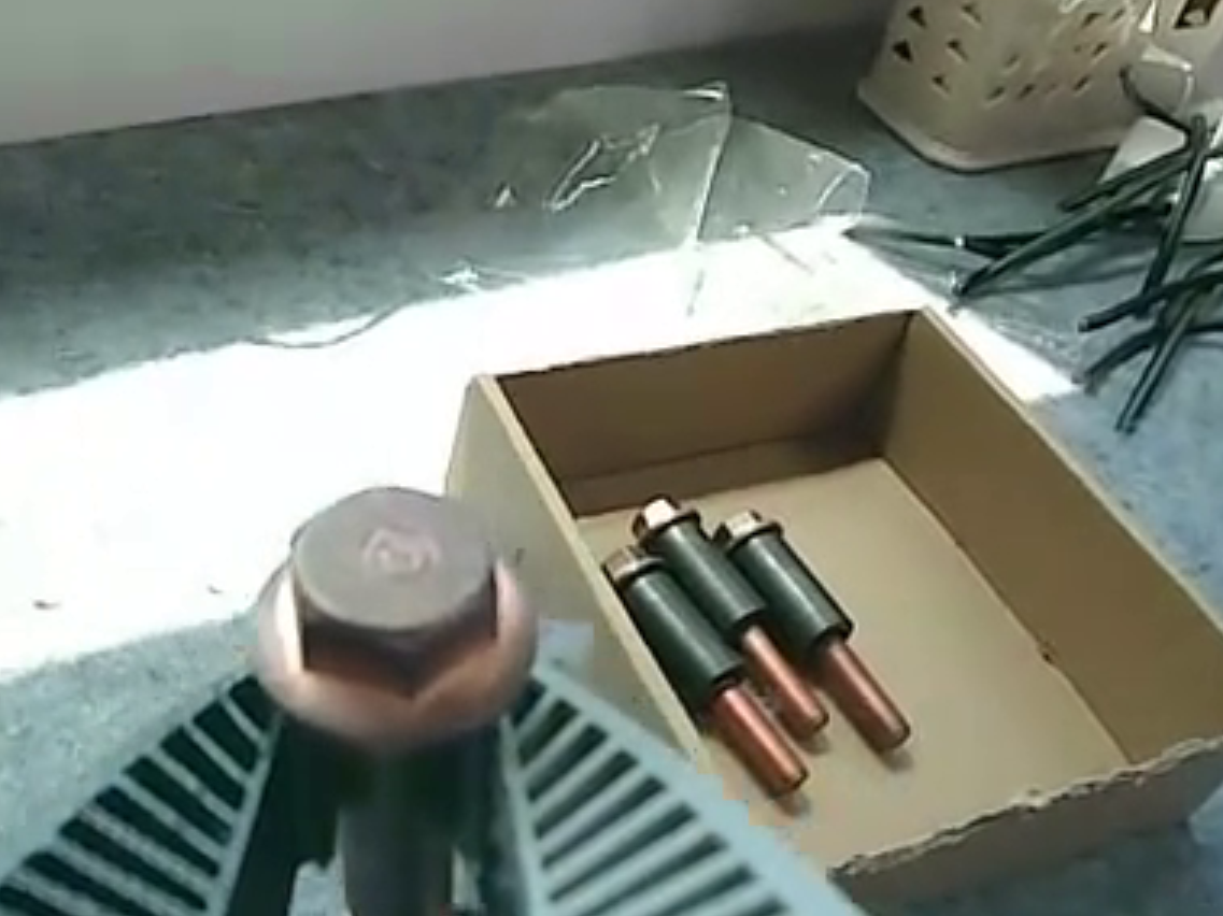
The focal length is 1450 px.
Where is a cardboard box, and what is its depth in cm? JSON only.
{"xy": [1079, 695], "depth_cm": 40.1}
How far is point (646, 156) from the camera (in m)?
0.53
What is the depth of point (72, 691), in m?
0.35
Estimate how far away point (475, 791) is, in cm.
11.2
